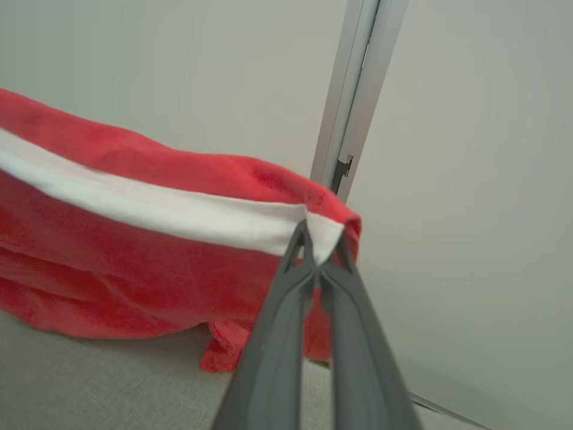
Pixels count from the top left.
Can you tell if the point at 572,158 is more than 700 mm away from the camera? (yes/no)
no
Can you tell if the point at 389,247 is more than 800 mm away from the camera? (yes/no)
no
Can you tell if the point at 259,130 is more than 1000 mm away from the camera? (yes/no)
no
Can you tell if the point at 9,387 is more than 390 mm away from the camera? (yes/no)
no
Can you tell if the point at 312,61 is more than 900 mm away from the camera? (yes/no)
no
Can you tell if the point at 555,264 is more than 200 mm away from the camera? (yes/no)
yes
